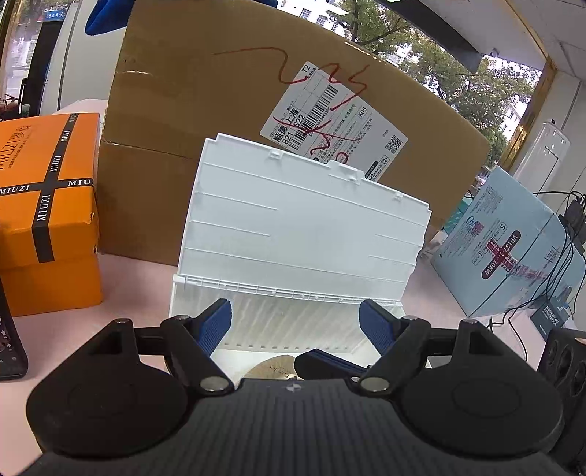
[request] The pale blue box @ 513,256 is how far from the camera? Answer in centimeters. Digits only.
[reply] 39.9
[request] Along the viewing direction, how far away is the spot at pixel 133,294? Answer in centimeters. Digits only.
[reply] 25.1
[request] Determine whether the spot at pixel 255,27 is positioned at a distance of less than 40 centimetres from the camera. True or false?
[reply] True
